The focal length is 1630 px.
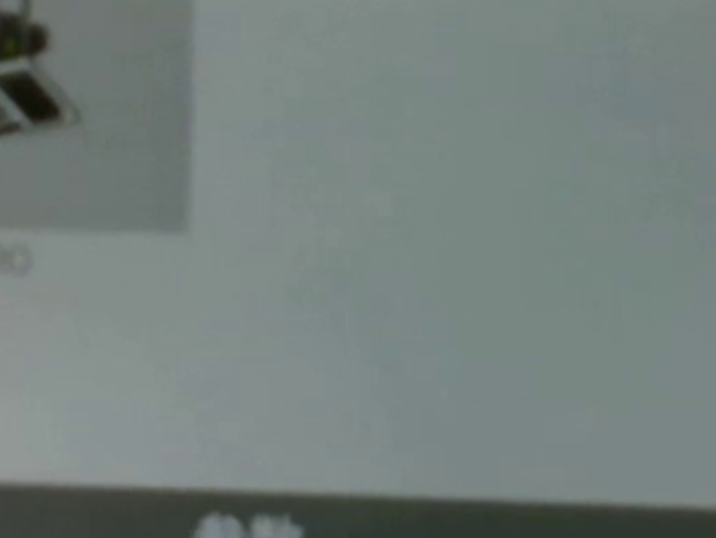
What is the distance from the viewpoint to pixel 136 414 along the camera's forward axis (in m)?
0.136

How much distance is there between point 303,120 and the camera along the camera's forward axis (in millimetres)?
133

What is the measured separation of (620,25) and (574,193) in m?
0.013

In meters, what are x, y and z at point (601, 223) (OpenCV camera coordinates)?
(0.019, -0.004, 0.126)

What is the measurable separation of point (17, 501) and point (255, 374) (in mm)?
23

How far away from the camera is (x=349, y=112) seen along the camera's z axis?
13.2cm

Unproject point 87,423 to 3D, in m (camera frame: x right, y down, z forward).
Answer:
(-0.022, 0.013, 0.138)

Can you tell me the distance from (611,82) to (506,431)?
2.8 centimetres

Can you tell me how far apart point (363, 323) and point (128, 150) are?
2.5 centimetres

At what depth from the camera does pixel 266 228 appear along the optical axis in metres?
0.134

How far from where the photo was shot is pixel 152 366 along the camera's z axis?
0.447ft

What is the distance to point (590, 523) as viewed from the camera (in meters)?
0.126

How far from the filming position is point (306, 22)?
0.134m

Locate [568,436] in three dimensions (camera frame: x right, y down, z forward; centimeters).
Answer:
(1.6, 1.3, 12.7)

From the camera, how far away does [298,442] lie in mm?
132

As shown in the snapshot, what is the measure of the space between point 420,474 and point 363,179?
2.4cm

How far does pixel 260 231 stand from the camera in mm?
134
